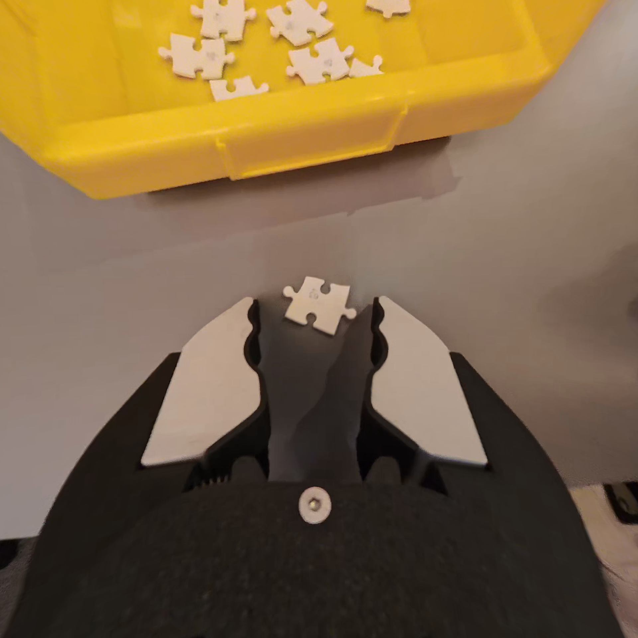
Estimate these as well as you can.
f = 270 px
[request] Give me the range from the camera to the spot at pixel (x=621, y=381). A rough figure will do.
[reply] ~0.15m
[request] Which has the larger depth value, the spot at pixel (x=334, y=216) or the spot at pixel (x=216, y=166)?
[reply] the spot at pixel (x=334, y=216)
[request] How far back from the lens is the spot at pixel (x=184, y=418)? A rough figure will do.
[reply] ~0.07m
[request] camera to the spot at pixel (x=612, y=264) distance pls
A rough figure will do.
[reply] ~0.16m
